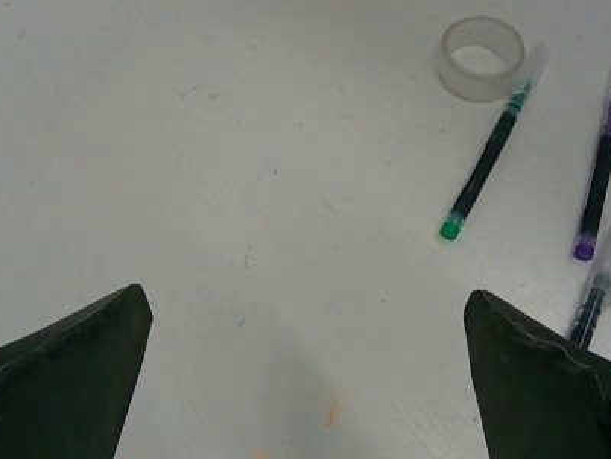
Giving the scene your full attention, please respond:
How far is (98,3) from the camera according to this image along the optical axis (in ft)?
1.34

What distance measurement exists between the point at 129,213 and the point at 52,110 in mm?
94

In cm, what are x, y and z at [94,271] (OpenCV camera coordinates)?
(-11.1, 2.2, 31.8)

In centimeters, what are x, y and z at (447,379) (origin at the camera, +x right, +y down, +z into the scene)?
(6.8, 7.1, 28.0)

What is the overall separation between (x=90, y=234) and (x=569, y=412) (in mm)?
289

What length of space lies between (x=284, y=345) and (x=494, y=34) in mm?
231

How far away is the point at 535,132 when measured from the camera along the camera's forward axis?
0.34 meters

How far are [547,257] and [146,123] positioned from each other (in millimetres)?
240

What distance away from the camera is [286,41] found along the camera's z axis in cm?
38.2

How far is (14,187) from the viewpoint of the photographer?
34.6 cm

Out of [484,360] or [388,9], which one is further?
[388,9]

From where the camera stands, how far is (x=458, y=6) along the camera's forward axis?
386 mm

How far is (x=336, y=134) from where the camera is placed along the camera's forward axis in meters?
0.35

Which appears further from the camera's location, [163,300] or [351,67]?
[351,67]

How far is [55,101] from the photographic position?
372mm

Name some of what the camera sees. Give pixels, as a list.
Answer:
- clear tape ring [481,58]

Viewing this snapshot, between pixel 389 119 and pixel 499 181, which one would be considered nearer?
pixel 499 181

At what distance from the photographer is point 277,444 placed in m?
0.27
